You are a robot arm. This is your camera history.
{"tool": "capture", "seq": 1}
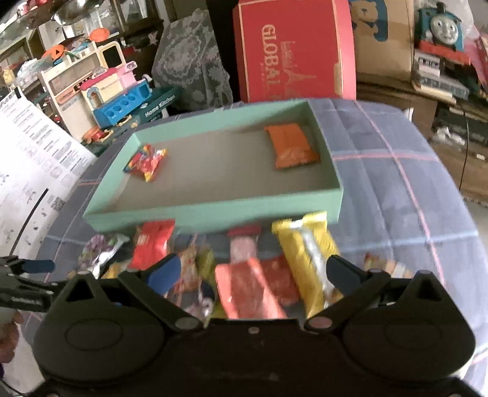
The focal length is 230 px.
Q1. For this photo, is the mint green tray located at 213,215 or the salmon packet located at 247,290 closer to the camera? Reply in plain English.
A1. Depth-wise, of the mint green tray located at 213,215 and the salmon packet located at 247,290, the nearer is the salmon packet.

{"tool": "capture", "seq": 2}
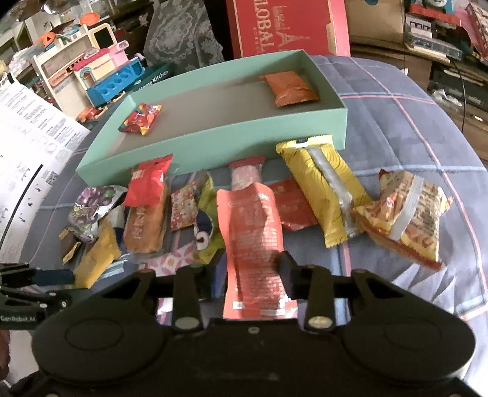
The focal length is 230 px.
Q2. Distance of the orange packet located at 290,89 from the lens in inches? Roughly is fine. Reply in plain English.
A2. Looking through the camera, the orange packet located at 290,89 is about 13 in away.

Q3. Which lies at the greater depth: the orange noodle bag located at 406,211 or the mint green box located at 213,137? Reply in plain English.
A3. Comparing the mint green box located at 213,137 and the orange noodle bag located at 406,211, the more distant object is the mint green box.

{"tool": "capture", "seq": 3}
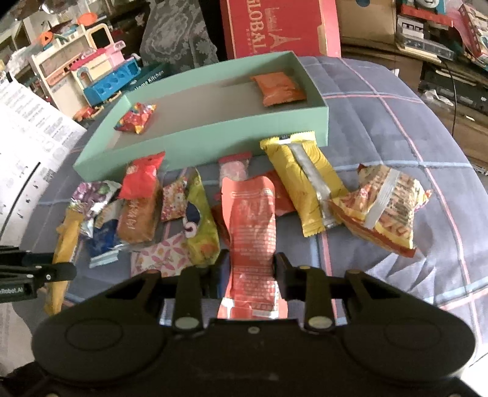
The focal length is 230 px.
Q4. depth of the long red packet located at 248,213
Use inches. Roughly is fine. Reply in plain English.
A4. The camera sees the long red packet located at 248,213 at a depth of 6 in.

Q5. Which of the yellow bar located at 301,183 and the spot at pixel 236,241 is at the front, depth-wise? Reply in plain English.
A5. Comparing the yellow bar located at 301,183 with the spot at pixel 236,241, the nearer to the camera is the spot at pixel 236,241.

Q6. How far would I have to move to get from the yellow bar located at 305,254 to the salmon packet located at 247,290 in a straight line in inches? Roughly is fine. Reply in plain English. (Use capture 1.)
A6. Straight-line distance, the yellow bar located at 305,254 to the salmon packet located at 247,290: 3 in.

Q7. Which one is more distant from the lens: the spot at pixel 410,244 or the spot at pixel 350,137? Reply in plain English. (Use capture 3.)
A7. Between the spot at pixel 410,244 and the spot at pixel 350,137, the object deeper in the scene is the spot at pixel 350,137.

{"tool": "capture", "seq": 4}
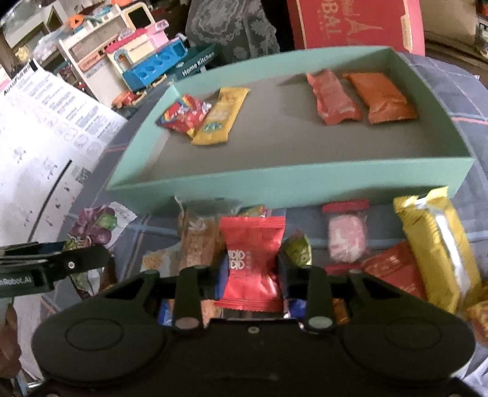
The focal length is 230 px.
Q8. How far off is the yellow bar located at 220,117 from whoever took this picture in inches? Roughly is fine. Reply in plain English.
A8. In camera coordinates, the yellow bar located at 220,117 has a depth of 12 in.

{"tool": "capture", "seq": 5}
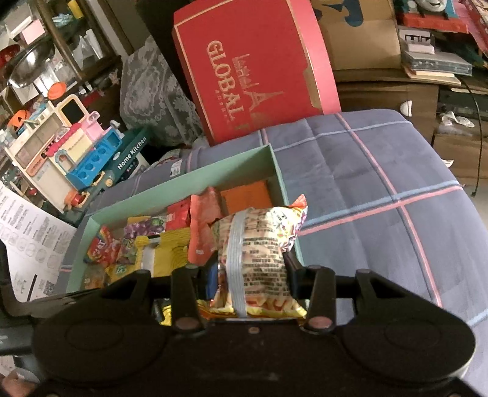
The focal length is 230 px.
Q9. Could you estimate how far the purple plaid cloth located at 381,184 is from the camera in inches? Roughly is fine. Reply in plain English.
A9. From the lens, the purple plaid cloth located at 381,184 is about 10 in away.

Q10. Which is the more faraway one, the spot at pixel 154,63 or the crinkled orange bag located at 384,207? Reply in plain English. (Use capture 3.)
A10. For the spot at pixel 154,63 versus the crinkled orange bag located at 384,207, the deeper object is the spot at pixel 154,63.

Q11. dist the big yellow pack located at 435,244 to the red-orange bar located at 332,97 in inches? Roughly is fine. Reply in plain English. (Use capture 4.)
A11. The big yellow pack located at 435,244 and the red-orange bar located at 332,97 are 9 in apart.

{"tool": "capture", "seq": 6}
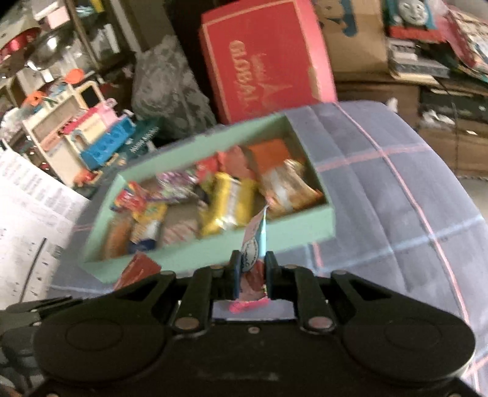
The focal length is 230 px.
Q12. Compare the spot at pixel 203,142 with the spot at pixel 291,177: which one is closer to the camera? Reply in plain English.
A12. The spot at pixel 203,142 and the spot at pixel 291,177 differ in depth, and the closer of them is the spot at pixel 291,177.

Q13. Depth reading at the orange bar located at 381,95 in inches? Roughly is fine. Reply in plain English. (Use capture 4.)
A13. The camera sees the orange bar located at 381,95 at a depth of 9 in.

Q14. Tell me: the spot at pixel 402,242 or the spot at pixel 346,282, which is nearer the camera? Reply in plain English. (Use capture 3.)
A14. From the camera's viewpoint, the closer of the spot at pixel 402,242 and the spot at pixel 346,282 is the spot at pixel 346,282.

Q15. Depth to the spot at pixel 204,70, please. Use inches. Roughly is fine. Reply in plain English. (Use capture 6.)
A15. The camera sees the spot at pixel 204,70 at a depth of 31 in.

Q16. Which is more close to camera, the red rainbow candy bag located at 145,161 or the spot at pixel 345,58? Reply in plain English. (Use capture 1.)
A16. Of the red rainbow candy bag located at 145,161 and the spot at pixel 345,58, the shallower in depth is the red rainbow candy bag located at 145,161.

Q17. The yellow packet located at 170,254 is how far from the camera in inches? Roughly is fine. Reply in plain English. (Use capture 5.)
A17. From the look of it, the yellow packet located at 170,254 is 11 in from the camera.

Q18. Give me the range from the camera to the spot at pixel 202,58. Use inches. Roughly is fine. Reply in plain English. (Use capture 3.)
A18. The camera is separated from the spot at pixel 202,58 by 34 in.

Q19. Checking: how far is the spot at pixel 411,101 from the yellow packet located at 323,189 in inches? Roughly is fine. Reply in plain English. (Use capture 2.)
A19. The spot at pixel 411,101 and the yellow packet located at 323,189 sit about 12 in from each other.

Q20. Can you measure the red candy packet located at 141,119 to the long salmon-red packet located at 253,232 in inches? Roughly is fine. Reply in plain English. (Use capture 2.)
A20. The 3D distance between the red candy packet located at 141,119 and the long salmon-red packet located at 253,232 comes to 14 in.

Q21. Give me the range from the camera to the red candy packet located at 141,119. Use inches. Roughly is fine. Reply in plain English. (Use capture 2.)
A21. The distance from the camera to the red candy packet located at 141,119 comes out to 15 in.

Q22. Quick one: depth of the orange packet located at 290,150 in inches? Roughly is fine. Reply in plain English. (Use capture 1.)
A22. Along the camera's viewing axis, the orange packet located at 290,150 is 14 in out.

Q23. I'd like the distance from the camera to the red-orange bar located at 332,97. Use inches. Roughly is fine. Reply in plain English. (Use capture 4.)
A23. The distance from the camera to the red-orange bar located at 332,97 is 10 in.

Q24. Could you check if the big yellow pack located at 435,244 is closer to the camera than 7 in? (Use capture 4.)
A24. yes

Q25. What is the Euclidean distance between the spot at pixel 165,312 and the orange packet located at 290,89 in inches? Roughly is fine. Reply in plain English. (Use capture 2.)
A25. The distance of the spot at pixel 165,312 from the orange packet located at 290,89 is about 13 in.

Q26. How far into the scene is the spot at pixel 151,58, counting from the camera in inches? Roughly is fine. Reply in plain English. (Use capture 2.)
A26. The scene depth at the spot at pixel 151,58 is 38 in.

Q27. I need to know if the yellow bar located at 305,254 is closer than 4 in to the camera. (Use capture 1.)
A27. no

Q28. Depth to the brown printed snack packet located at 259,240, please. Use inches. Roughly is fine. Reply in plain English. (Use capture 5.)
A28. The range from the camera to the brown printed snack packet located at 259,240 is 5 in.

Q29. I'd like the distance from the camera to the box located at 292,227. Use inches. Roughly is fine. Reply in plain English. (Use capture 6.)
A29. The box located at 292,227 is at a depth of 9 in.

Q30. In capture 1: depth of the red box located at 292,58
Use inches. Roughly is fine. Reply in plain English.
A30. The depth of the red box located at 292,58 is 21 in.

